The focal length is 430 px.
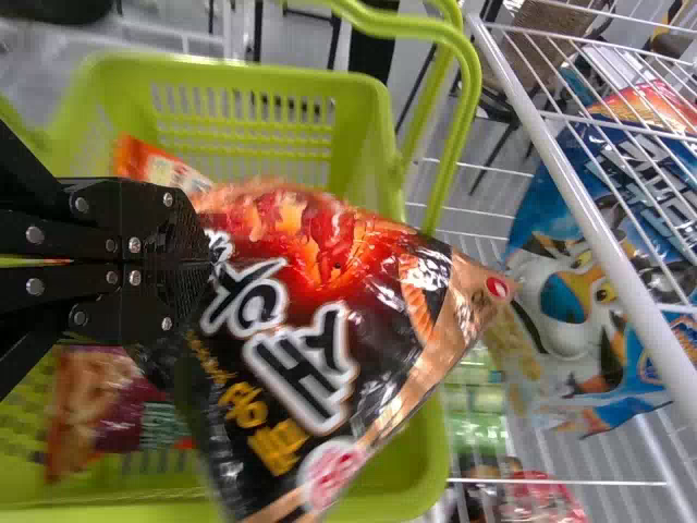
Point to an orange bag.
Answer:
(159, 166)

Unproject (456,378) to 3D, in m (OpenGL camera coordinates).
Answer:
(0.175, -0.203, -0.726)

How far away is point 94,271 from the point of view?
0.361ft

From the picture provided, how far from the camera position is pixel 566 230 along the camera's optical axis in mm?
418

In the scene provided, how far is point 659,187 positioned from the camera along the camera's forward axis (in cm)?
36.0

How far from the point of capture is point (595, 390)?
1.239 feet

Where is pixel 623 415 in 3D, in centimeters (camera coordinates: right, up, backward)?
(25.1, -14.6, -39.5)

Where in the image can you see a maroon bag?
(110, 404)

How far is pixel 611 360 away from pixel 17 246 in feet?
1.343

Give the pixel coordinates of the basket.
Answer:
(403, 437)

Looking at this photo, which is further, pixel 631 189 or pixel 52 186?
pixel 631 189

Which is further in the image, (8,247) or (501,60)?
(501,60)

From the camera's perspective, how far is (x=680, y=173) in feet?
1.152

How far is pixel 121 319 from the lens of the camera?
12.0cm

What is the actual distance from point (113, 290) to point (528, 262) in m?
0.413

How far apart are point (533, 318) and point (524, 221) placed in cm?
11.4

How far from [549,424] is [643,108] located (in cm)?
32.5

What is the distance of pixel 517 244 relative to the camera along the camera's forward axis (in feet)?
1.563

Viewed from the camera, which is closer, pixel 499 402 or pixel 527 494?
pixel 527 494

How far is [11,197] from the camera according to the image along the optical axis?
0.098 meters

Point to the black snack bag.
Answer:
(327, 360)
